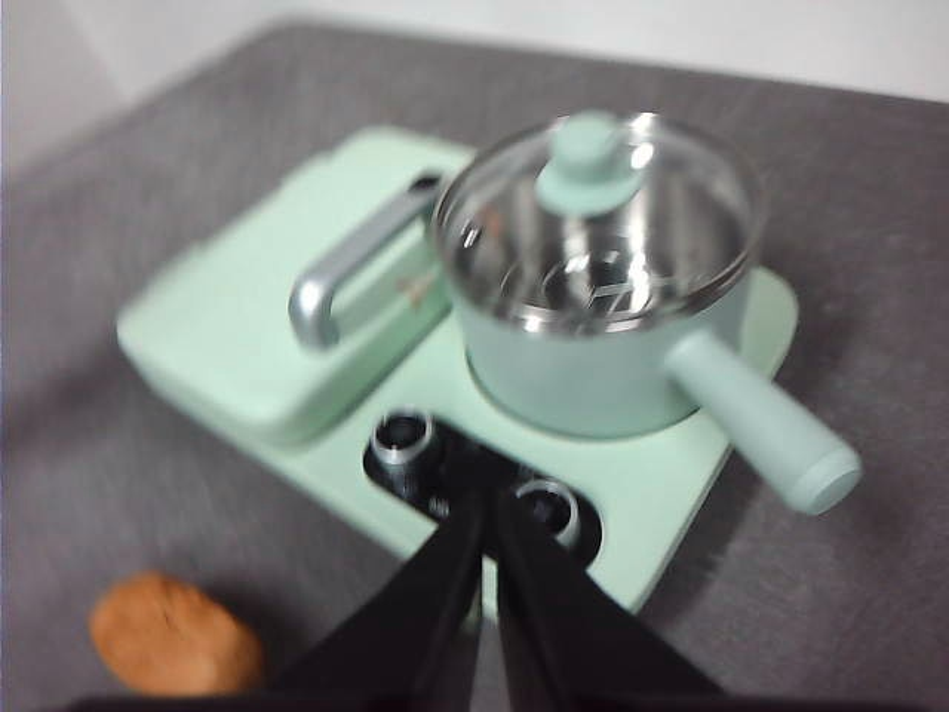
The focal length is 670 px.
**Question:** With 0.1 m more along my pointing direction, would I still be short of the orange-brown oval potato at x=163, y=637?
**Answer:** Yes.

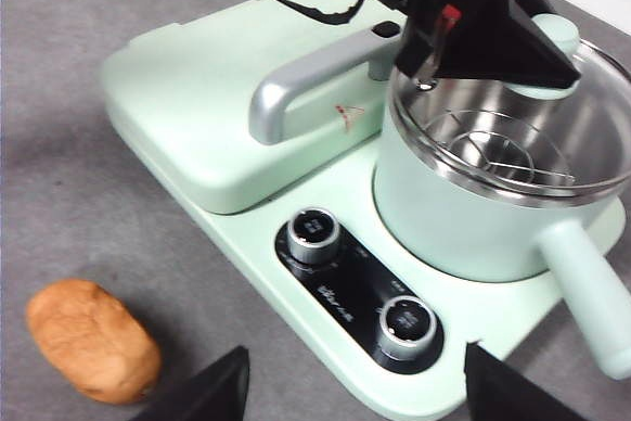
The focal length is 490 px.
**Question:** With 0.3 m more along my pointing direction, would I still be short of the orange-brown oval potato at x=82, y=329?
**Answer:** No.

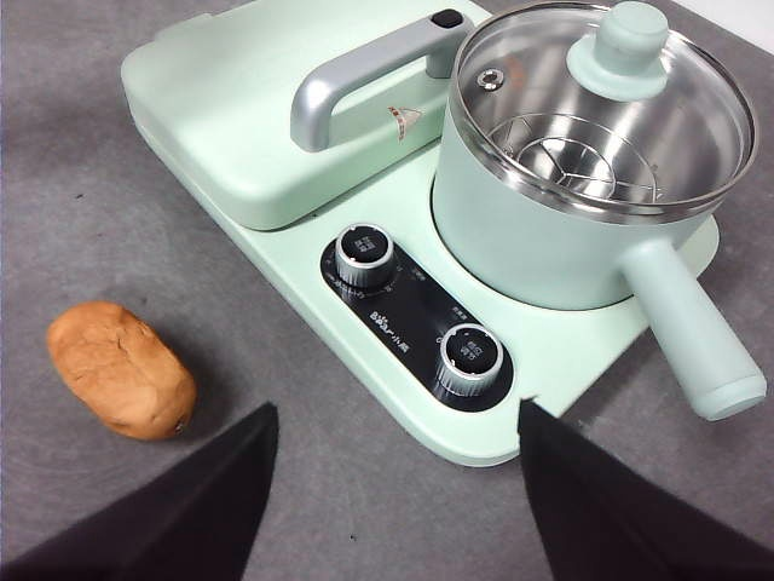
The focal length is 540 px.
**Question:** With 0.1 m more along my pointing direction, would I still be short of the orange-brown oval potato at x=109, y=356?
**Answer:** Yes.

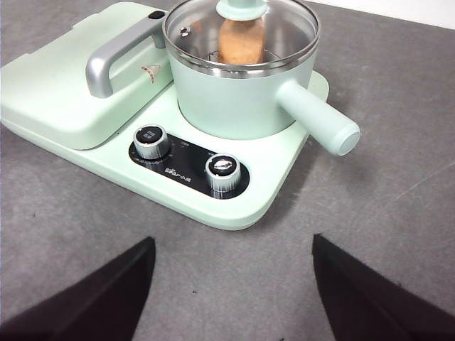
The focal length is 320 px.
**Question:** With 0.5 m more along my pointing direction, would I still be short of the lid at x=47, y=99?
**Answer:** No.

